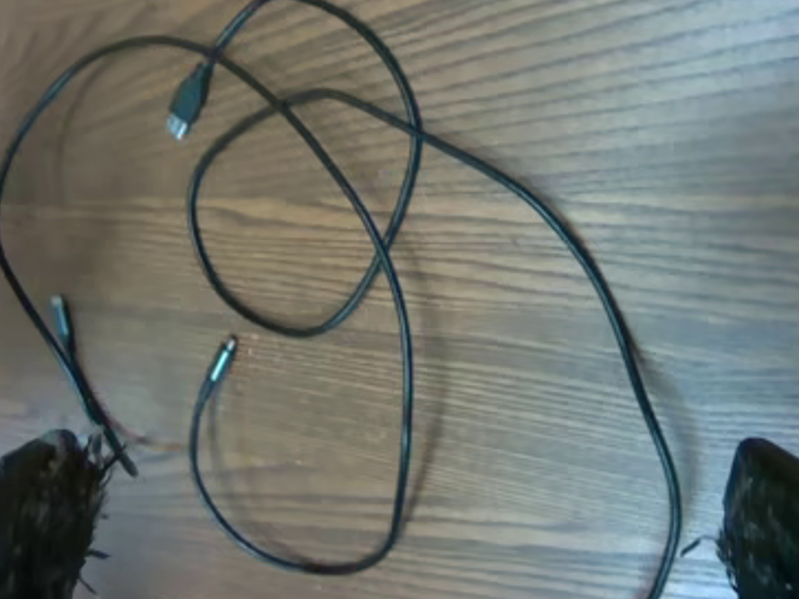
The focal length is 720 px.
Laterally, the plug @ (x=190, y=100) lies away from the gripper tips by one hundred thirty-six millimetres to the left.
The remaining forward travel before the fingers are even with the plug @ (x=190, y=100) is three hundred thirty-two millimetres.
